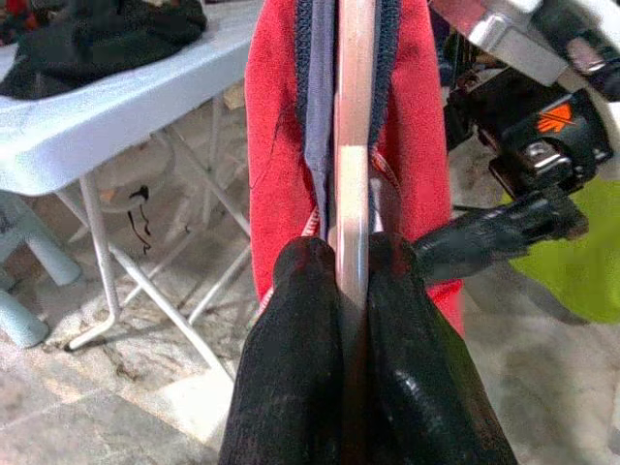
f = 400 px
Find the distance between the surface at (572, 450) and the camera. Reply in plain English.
Roughly 75.7 cm.
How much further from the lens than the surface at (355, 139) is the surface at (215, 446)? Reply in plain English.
The surface at (215, 446) is farther by 74.1 cm.
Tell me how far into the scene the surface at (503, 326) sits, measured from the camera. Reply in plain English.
Somewhere near 95.2 cm.
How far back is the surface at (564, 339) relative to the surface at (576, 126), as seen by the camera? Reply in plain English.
Something like 77.3 cm.
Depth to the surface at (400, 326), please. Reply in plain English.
About 6.4 cm.
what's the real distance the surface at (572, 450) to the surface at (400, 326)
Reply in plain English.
94.1 cm or so.
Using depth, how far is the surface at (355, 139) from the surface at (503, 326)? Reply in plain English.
Around 101.9 cm, point to point.
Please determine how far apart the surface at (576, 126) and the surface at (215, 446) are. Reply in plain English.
Close to 88.8 cm.
